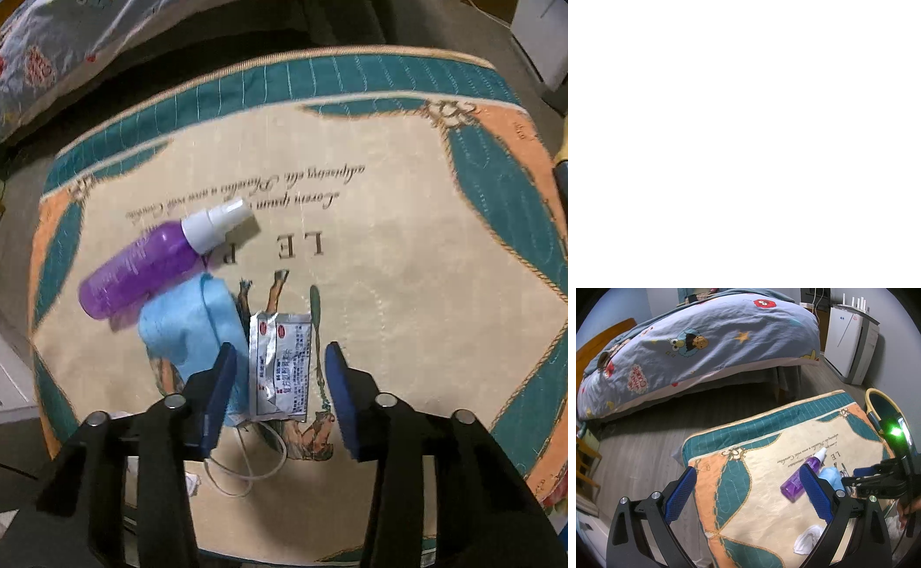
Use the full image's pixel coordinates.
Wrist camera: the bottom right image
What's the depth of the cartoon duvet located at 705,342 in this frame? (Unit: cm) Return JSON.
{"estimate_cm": 38}

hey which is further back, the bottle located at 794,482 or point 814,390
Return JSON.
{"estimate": "point 814,390"}

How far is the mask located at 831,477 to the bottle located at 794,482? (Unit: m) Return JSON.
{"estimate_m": 0.07}

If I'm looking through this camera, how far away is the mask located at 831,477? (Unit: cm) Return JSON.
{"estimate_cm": 19}

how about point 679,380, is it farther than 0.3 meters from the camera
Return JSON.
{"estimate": true}

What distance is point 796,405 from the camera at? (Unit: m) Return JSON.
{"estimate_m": 0.33}

